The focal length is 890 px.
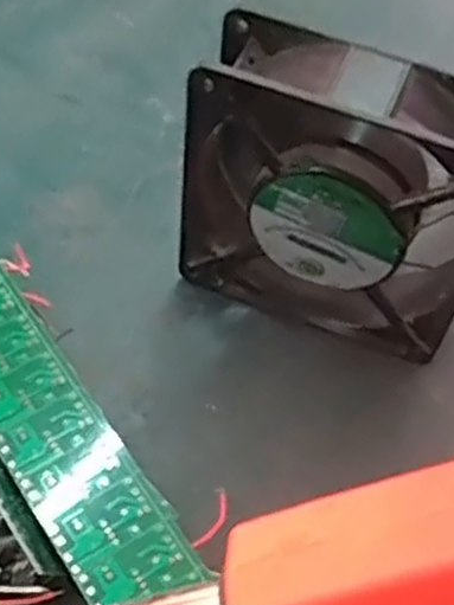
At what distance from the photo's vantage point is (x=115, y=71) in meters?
0.504

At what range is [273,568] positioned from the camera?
177mm

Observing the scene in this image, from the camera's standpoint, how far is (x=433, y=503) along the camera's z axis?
170 mm

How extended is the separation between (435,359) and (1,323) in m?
0.186

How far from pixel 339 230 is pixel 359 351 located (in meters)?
0.070

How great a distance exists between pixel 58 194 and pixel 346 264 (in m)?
0.155

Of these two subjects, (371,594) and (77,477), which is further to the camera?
(77,477)

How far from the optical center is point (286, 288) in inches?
15.72

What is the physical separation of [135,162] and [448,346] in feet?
0.595

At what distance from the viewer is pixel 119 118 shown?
1.578ft

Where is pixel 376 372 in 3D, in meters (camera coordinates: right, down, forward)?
(0.066, 0.031, 0.391)

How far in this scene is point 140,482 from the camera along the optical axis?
309 mm

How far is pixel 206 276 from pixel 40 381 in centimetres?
10.4

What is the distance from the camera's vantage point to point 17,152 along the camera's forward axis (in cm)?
45.7

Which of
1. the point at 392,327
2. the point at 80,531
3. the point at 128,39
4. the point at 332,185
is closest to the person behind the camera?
the point at 80,531

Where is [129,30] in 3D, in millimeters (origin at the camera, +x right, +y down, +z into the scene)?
(-55, -154, 525)

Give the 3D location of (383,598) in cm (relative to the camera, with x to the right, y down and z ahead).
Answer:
(3.0, 5.7, 16.5)

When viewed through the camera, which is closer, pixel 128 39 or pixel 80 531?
pixel 80 531

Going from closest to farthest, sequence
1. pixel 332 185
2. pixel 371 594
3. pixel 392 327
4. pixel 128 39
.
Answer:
pixel 371 594 → pixel 332 185 → pixel 392 327 → pixel 128 39

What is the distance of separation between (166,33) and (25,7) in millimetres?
80

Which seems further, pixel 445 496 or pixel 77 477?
pixel 77 477

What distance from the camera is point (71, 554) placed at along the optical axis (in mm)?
295

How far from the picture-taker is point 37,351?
33.9 centimetres
